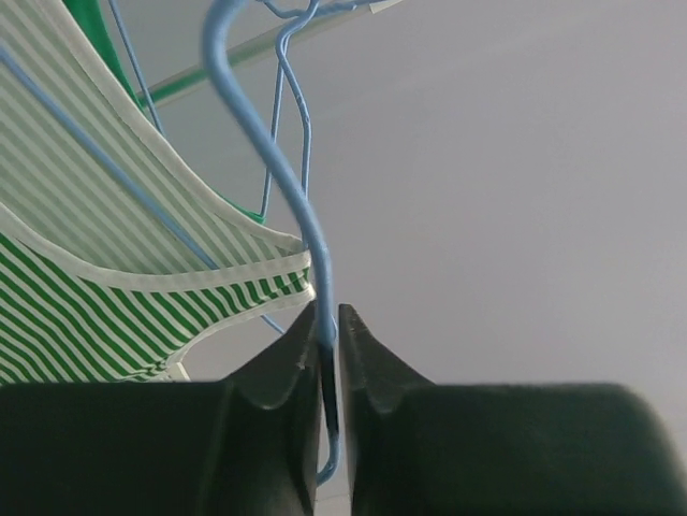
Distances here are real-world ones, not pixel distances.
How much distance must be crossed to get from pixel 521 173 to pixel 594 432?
610mm

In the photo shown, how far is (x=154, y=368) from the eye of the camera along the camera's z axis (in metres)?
0.32

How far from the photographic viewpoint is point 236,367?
76.5cm

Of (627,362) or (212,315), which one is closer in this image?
(212,315)

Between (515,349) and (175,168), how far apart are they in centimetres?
69.6

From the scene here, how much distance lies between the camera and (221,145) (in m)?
0.56

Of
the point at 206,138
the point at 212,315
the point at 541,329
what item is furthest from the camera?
the point at 541,329

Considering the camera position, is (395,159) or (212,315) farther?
(395,159)

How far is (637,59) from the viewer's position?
19.56 inches

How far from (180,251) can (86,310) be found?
7.3 centimetres

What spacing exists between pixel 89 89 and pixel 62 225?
0.08 meters

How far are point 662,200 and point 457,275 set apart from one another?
0.30m

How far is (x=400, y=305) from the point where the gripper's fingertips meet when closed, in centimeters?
56.7

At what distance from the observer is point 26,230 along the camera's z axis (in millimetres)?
231

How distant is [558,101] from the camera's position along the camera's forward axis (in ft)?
1.72

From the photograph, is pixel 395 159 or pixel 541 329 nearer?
pixel 395 159

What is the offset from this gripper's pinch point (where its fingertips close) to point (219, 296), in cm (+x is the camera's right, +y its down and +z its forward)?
(-7.4, 0.4, 12.4)

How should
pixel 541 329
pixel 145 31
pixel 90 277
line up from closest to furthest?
pixel 90 277 → pixel 145 31 → pixel 541 329

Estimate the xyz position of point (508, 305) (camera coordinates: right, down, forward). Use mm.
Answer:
(289, 73, 700)

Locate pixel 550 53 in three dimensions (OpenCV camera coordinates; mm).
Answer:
(256, -248, 495)

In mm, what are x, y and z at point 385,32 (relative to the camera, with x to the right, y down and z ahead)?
(60, -268, 489)

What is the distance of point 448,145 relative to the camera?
55.9cm

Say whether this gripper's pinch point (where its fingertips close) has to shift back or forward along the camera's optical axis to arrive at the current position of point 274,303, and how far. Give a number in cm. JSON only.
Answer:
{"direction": "forward", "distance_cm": 13.4}

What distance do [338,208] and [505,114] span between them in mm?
251

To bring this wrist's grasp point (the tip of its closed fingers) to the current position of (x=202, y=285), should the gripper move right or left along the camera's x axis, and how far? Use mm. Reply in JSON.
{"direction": "left", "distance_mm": 83}

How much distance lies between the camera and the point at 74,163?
229 mm

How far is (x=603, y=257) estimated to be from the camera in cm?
64.6
